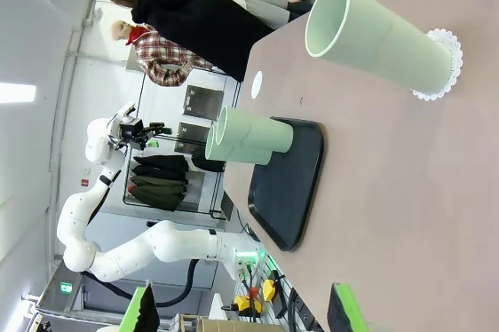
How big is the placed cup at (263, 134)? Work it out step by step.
Real span ≈ 17.1 cm
Edges: (217, 125), (292, 140)
Span in the image = √((292 − 217)² + (140 − 125)²) = 76 px
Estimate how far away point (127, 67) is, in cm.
395.0
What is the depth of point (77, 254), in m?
1.028
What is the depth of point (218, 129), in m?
0.714
